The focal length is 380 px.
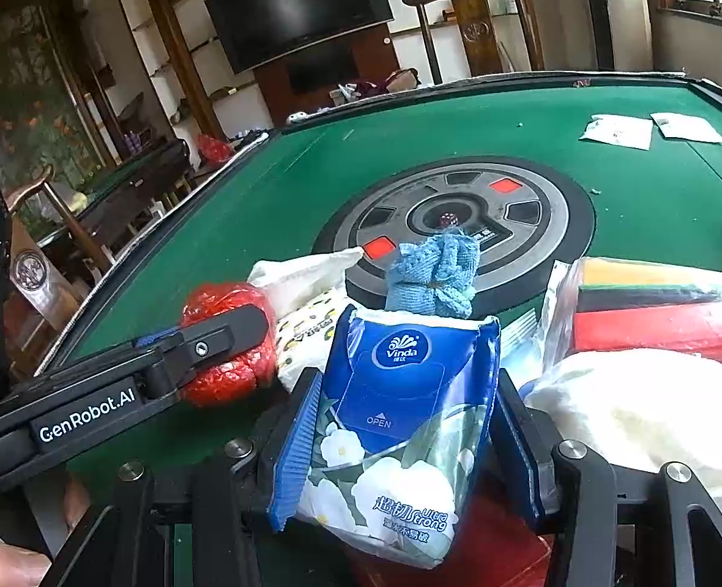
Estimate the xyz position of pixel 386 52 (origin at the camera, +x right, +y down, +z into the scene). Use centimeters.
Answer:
(12.4, -154.1, 205.9)

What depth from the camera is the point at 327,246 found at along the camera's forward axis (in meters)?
0.313

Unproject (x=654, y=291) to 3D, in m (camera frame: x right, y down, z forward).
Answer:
(0.123, -0.001, 0.124)

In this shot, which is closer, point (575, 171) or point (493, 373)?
point (493, 373)

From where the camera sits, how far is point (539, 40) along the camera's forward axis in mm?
1601

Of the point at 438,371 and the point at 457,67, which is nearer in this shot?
the point at 438,371

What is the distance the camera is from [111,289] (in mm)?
413

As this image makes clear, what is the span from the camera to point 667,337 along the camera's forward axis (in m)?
0.107

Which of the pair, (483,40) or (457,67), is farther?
(457,67)

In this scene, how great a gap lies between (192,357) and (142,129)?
141.57 inches

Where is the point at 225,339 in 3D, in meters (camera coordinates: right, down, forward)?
(-0.054, 0.018, 0.143)

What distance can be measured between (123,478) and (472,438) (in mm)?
88

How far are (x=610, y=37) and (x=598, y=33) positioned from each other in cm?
8.8

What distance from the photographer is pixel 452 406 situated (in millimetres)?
94

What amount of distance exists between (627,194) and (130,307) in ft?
1.631

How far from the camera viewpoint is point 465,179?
1.067 ft

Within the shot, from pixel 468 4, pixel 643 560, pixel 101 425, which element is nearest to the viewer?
pixel 643 560

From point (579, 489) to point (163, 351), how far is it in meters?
0.115

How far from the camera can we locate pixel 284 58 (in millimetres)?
2225

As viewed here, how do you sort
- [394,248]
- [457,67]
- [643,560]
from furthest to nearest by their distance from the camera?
[457,67] > [394,248] > [643,560]

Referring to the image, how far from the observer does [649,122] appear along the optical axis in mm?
310

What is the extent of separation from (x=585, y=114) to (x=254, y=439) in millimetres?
495

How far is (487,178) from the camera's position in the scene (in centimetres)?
31.5
